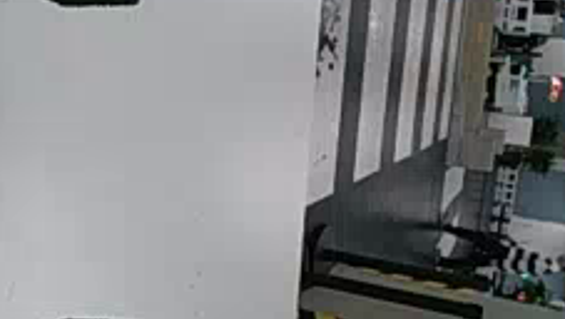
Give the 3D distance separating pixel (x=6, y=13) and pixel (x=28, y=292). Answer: 14.8 cm
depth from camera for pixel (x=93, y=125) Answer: 33.7 cm
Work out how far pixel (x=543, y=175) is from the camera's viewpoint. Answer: 1080.1 cm
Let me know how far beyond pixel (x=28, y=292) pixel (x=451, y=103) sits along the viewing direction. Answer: 588.5 cm
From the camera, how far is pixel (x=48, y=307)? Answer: 32.5 cm
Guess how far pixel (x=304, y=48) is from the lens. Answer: 58.9 cm
